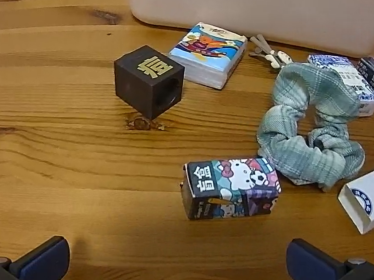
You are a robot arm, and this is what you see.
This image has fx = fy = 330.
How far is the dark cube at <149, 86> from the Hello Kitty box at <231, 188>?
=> 86 mm
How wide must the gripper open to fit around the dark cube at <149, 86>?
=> 53 mm
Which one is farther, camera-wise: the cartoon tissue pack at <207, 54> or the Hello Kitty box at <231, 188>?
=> the cartoon tissue pack
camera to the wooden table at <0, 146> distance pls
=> 206 mm
